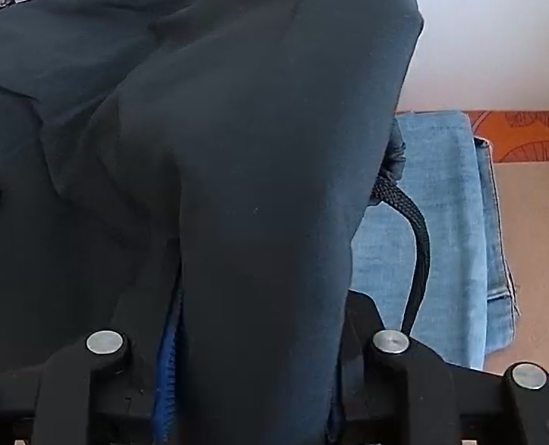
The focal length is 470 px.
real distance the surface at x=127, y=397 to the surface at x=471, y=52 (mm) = 434
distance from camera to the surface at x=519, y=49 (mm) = 387
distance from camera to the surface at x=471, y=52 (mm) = 401
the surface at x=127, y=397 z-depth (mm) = 74
